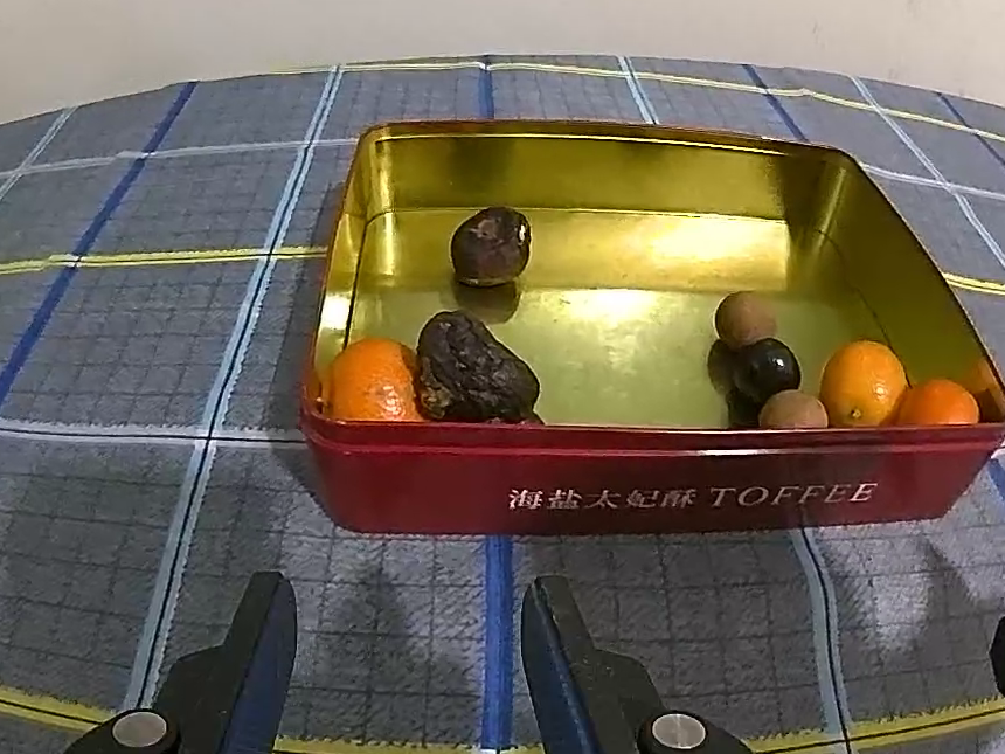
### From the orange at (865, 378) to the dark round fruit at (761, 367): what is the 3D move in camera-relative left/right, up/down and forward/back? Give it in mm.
left 33 millimetres / up 4 millimetres / forward 20 millimetres

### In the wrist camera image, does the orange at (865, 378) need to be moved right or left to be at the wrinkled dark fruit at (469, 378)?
left

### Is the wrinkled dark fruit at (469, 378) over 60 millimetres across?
no

